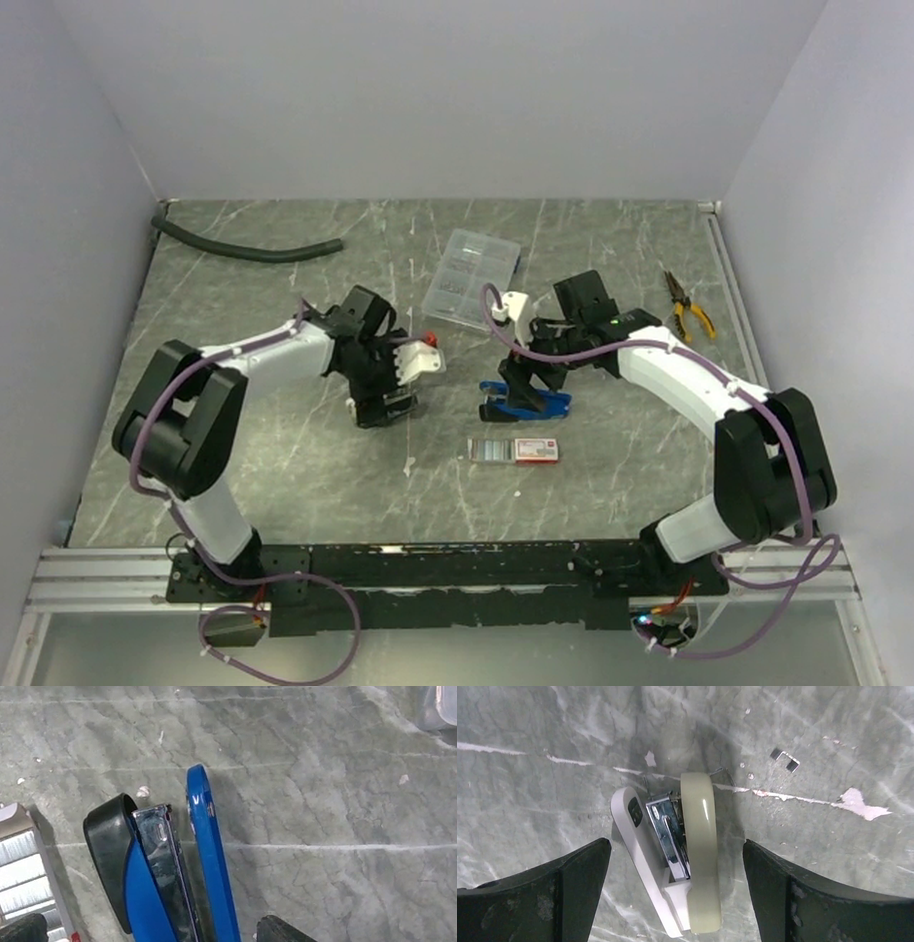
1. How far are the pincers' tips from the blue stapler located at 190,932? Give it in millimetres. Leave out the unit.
59
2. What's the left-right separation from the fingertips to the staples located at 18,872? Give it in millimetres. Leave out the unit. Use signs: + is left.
76
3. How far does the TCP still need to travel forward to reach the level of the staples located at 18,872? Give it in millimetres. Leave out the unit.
66
